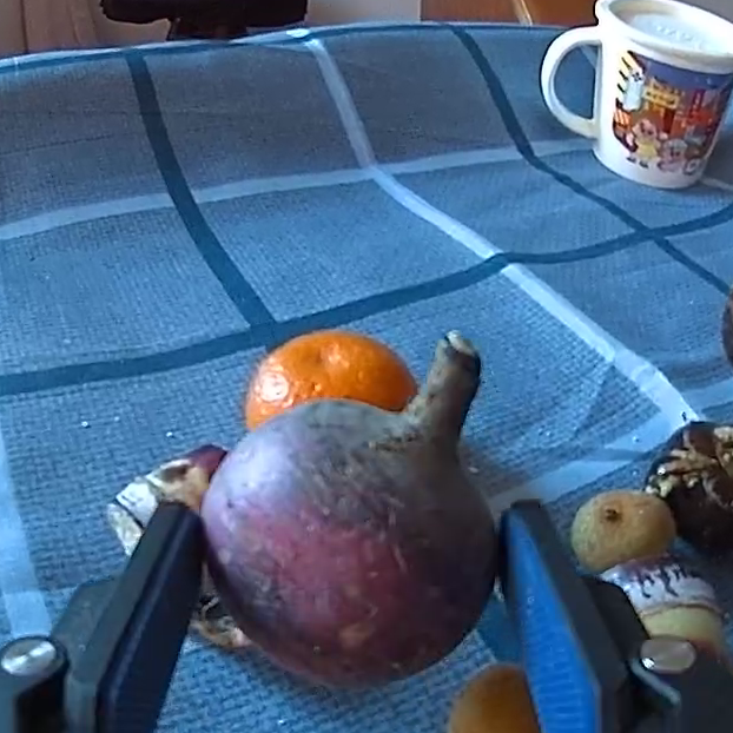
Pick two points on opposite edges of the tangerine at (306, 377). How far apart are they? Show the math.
Actual size ≈ 4.2 cm
Edges: (250, 384), (404, 365)
Size in pixels = √((404 - 250)² + (384 - 365)²) = 155 px
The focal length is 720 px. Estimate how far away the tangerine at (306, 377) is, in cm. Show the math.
Distance = focal length · actual size / size in pixels = 720 · 4.2 / 155 = 19.5 cm
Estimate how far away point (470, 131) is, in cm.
40.8
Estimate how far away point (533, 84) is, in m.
0.433
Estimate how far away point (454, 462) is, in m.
0.115
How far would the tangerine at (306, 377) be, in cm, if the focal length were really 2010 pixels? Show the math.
Distance = focal length · actual size / size in pixels = 2010 · 4.2 / 155 = 54.5 cm
